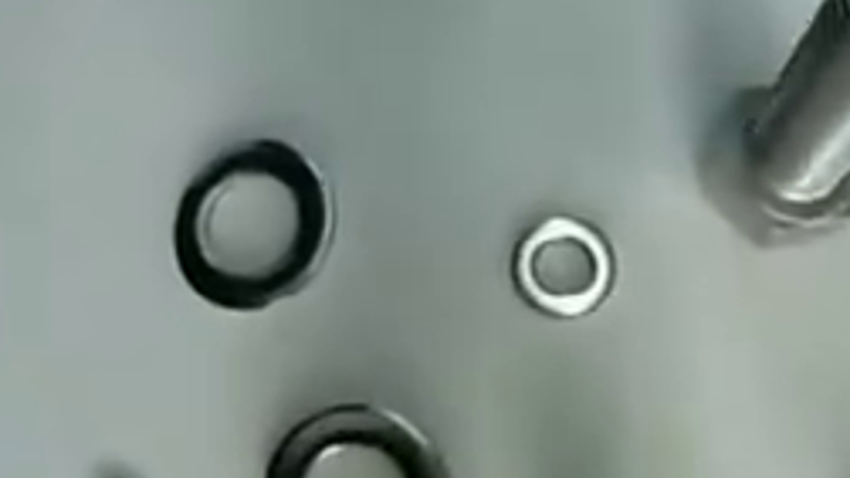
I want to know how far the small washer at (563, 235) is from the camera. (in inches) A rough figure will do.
5 inches.
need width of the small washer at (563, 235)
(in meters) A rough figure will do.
0.02 meters.
